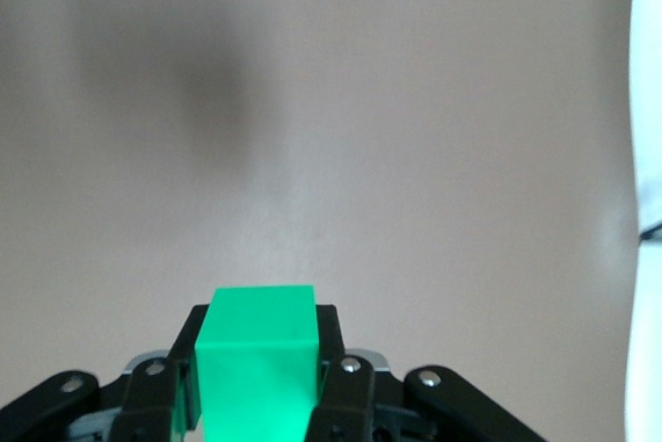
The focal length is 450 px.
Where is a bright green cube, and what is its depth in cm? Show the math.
Position in the image: (256, 364)
Edges: (196, 363), (318, 363)
Span in the image = 318 - 196 = 122 px
Real span ~ 3.4 cm
Distance = focal length * real span / span in the image = 450 * 3.4 / 122 = 12.5 cm
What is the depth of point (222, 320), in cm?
13.9
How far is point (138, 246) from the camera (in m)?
0.345
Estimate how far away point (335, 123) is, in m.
0.353
